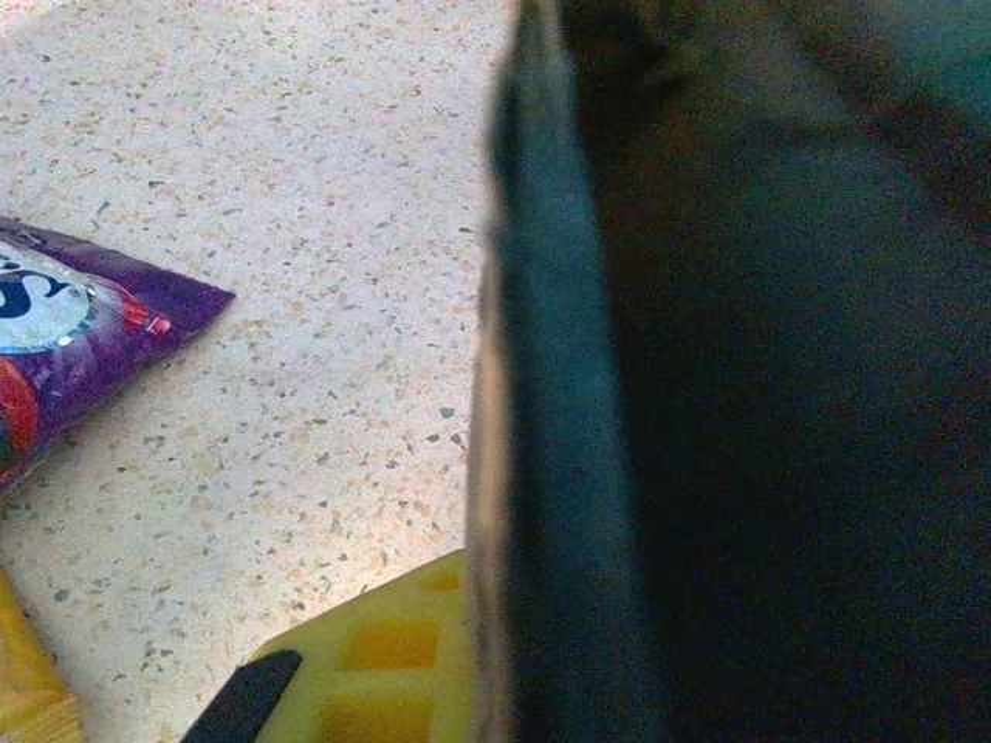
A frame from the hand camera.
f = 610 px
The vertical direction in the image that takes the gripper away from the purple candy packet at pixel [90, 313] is down.
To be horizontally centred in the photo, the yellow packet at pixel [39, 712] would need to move right.
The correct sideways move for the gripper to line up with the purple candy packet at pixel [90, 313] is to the left.
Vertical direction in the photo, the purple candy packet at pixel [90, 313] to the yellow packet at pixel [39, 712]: down.
